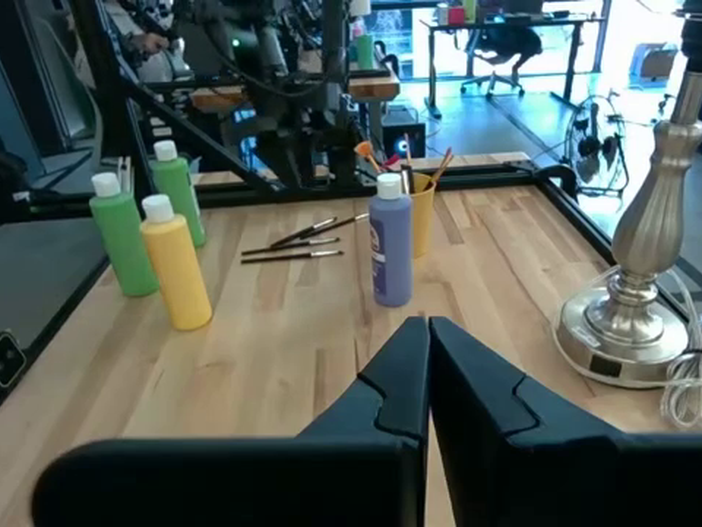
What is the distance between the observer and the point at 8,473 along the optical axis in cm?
43.8

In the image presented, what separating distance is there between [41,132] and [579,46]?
451.7cm

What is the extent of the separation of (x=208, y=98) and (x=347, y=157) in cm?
100.9

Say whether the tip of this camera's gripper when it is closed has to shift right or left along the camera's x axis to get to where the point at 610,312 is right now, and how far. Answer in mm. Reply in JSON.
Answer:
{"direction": "right", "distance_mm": 244}

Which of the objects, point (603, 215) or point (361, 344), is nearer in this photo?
point (361, 344)

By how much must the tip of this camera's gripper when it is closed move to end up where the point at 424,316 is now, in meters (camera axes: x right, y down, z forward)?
(0.071, 0.046, 0.466)

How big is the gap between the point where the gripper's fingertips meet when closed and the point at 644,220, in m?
0.392

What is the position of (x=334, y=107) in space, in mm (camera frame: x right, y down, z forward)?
(-19, -191, 588)

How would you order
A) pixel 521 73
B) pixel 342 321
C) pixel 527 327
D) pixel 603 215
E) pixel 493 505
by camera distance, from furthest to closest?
pixel 521 73
pixel 603 215
pixel 342 321
pixel 527 327
pixel 493 505

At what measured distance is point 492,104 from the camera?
425.9 cm

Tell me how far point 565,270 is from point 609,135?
226.2 centimetres

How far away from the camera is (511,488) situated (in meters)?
0.056

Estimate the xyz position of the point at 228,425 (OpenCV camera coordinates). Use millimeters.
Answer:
(-114, 152, 459)

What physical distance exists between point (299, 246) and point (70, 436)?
1.260 ft

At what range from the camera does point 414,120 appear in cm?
215.3

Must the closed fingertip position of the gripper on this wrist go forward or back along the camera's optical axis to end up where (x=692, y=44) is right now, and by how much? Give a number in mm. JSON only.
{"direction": "forward", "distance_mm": 219}

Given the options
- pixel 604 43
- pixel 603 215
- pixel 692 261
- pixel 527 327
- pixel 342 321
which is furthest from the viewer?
pixel 604 43

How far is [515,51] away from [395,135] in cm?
252.1

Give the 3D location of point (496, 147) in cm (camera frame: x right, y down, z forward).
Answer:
(102.5, -81.6, 326.7)

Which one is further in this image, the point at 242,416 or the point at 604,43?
the point at 604,43

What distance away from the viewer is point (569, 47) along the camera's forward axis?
13.515 feet

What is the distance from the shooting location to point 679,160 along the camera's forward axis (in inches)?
14.71

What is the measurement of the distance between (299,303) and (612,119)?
8.356ft

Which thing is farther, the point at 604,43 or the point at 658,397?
the point at 604,43

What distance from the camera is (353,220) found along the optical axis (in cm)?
80.7

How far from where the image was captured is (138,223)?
62.0 cm

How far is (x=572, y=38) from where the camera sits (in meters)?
3.967
